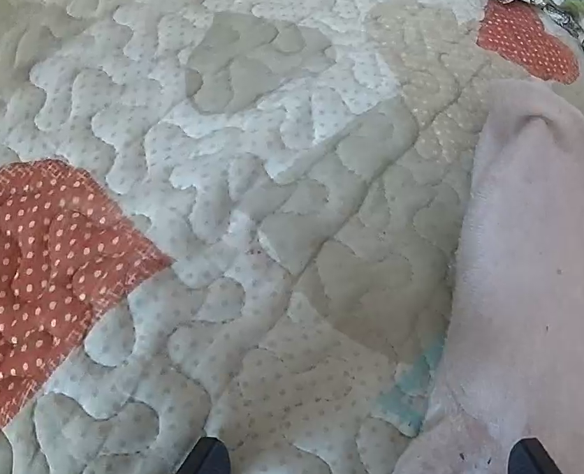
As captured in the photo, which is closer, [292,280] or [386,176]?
[292,280]

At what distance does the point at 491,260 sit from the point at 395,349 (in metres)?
0.051

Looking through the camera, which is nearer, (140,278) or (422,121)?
(140,278)

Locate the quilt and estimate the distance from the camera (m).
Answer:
(181, 152), 0.148 m

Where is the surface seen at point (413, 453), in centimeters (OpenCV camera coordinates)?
(3.6, 6.7, 11.6)

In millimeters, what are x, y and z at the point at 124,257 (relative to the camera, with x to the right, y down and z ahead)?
(-51, 4, 125)

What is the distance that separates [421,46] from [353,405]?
0.591 feet

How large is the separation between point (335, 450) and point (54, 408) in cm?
8.6

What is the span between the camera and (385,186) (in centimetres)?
16.6

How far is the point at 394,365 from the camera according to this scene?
5.39 inches

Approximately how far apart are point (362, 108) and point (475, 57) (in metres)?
0.099

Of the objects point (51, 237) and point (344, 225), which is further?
point (344, 225)

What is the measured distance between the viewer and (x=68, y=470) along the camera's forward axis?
93 mm

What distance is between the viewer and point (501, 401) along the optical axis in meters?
0.126

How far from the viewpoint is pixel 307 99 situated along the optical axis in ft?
0.549

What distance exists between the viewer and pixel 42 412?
0.320 ft

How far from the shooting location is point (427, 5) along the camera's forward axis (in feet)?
0.732

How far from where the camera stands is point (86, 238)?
127 millimetres
